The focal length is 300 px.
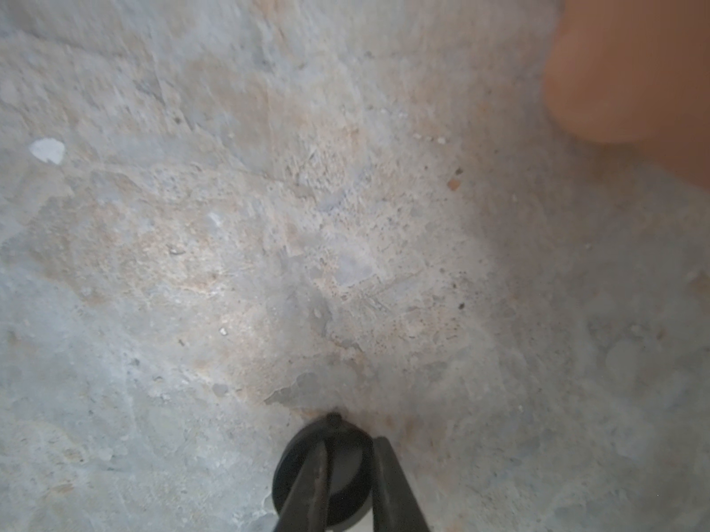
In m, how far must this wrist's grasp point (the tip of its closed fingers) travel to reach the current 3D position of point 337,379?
0.021

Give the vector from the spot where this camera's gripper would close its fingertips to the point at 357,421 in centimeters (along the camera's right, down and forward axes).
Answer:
(0.2, -0.6, 0.7)

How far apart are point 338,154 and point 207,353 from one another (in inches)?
2.80

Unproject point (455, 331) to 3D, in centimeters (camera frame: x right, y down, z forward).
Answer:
(3.2, 2.0, 9.7)

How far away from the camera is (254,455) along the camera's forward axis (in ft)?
0.326

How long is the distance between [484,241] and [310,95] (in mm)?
66

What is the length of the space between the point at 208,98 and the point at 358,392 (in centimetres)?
9.5

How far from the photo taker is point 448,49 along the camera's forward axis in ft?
0.287

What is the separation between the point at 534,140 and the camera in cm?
9.1

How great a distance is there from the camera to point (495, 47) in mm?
88

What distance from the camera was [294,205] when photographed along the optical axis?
0.297 ft

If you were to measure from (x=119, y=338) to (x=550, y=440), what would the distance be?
0.149 m

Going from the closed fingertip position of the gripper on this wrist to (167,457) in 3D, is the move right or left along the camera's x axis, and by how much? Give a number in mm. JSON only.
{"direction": "left", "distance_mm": 63}

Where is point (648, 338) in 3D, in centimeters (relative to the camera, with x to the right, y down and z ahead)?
(9.8, 2.3, 10.1)

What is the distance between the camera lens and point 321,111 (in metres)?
0.088

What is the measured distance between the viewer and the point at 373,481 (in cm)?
8.7

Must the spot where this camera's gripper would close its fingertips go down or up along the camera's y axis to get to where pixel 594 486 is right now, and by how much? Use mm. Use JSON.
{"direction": "down", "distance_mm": 19}

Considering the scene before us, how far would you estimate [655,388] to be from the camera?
4.06 inches

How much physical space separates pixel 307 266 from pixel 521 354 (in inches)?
2.98

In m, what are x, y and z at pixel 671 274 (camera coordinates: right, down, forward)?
(0.101, 0.003, 0.099)

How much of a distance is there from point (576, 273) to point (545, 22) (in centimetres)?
6.8

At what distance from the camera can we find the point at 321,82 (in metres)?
0.087
